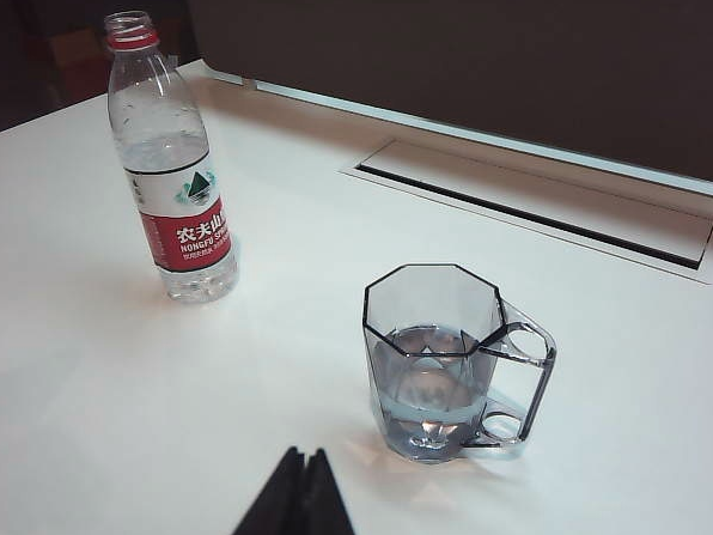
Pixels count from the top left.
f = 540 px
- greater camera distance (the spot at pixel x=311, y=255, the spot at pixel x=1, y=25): The spot at pixel x=1, y=25
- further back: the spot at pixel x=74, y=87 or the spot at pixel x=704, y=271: The spot at pixel x=74, y=87
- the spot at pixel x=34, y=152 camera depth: 29 in
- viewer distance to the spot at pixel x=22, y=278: 20 in
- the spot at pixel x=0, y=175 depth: 27 in
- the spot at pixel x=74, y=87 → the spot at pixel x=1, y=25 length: 15 in
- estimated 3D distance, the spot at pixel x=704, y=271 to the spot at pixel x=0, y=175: 31 in
